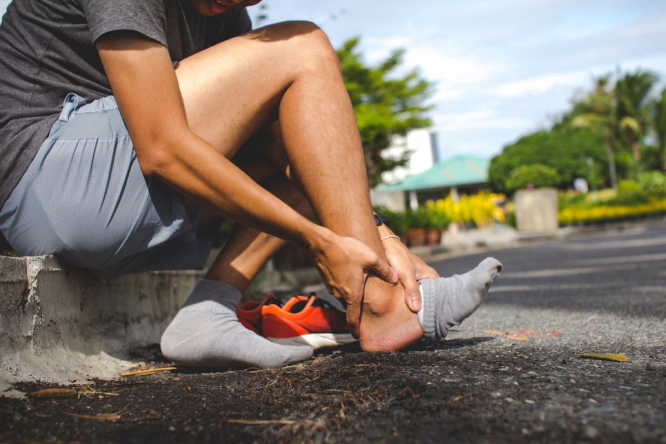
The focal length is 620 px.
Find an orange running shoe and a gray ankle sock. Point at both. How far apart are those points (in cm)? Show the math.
Orange running shoe: at (306, 323), depth ≈ 115.1 cm
Gray ankle sock: at (221, 333), depth ≈ 106.0 cm
Offset in the image plane ≈ 14.1 cm
Depth offset = 115.1 - 106.0 = 9.1 cm
Straight-line distance = sqrt(offset in the image plane^2 + depth offset^2) = sqrt(14.1^2 + 9.1^2) = 16.8 cm
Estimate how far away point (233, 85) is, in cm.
104.8
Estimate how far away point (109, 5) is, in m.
0.936
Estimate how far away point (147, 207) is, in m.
0.985
